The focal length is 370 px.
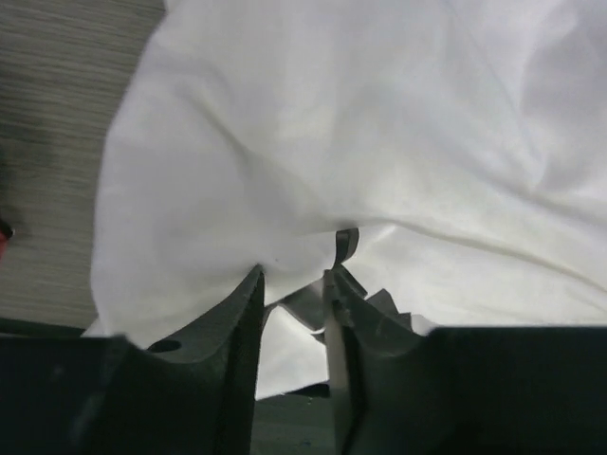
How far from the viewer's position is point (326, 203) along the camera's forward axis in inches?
7.00

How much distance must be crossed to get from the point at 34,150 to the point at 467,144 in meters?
0.209

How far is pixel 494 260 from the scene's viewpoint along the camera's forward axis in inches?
7.21

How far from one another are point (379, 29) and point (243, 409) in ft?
0.470

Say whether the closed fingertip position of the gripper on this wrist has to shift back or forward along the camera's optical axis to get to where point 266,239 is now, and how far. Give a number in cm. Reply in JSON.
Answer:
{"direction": "forward", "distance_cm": 3.6}

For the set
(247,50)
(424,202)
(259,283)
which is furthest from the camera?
(424,202)

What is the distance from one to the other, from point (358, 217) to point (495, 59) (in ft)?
0.287

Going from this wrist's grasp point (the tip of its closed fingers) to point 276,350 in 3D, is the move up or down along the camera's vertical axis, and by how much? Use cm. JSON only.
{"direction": "down", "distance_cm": 5.3}

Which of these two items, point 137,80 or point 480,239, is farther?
point 480,239

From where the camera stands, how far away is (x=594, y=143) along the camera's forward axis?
158 millimetres

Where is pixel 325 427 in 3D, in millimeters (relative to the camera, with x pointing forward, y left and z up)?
(304, -18, -163)

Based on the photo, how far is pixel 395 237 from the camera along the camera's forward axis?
182 millimetres

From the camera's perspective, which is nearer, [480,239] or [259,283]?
[259,283]

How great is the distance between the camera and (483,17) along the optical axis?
145 millimetres

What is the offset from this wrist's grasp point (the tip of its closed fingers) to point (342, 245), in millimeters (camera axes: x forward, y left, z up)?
(33, -22, 11)

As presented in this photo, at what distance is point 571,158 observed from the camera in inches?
6.35

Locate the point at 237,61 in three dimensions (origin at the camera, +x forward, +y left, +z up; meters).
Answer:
(0.151, 0.027, 0.069)

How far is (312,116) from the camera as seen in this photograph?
0.162m

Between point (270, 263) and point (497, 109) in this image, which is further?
point (270, 263)

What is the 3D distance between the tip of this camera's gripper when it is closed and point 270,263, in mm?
40

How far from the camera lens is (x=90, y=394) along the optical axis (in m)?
0.030

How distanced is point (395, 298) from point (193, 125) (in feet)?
0.427

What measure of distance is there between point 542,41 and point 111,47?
0.596 ft

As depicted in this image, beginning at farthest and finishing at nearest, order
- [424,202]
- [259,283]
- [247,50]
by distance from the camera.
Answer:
1. [424,202]
2. [247,50]
3. [259,283]

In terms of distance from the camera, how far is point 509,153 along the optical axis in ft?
0.533

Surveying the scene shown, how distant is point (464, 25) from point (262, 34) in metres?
0.080

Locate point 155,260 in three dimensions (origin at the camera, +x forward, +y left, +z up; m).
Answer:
(0.186, 0.075, -0.015)
